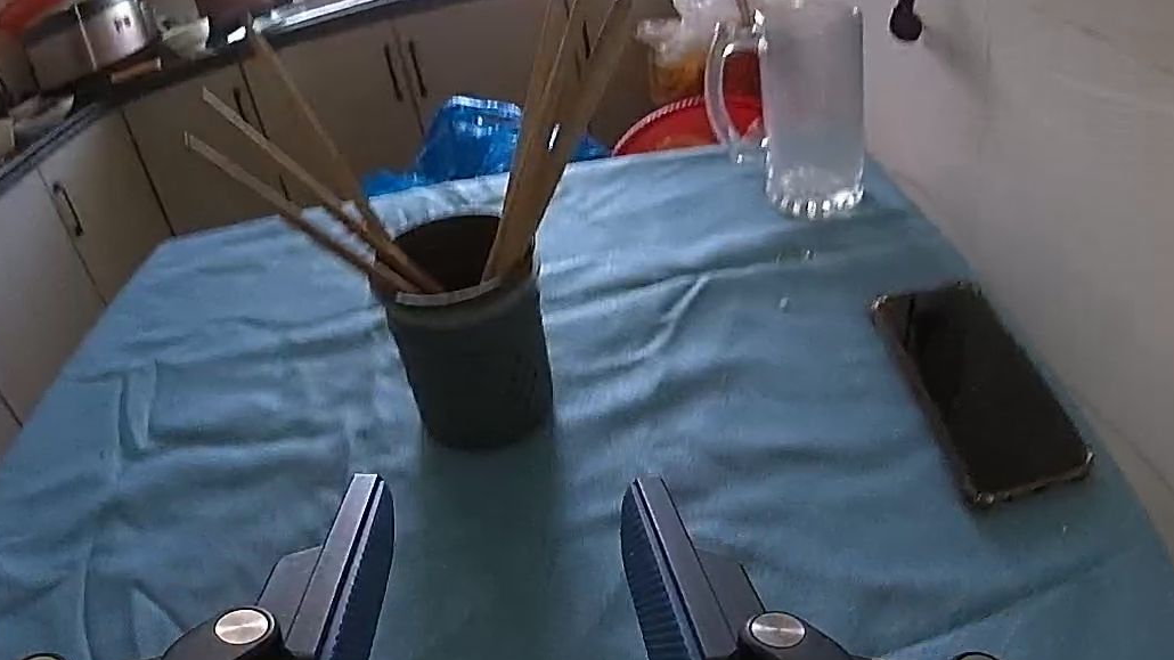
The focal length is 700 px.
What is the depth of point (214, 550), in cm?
33.4
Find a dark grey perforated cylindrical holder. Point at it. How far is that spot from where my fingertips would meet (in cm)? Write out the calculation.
Where the fingertips would meet: at (508, 504), depth ≈ 12.9 cm
Dark grey perforated cylindrical holder: at (474, 350), depth ≈ 32.4 cm
Forward = object depth - fingertip depth = 32.4 - 12.9 = 19.5 cm
Right of the fingertips ≈ -1.4 cm
Down from the fingertips ≈ -1.9 cm
Straight-line distance = √(forward² + right² + down²) = √(19.5² + (-1.4)² + (-1.9)²) = 19.6 cm
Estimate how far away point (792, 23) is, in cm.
42.1
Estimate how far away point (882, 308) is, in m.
0.376
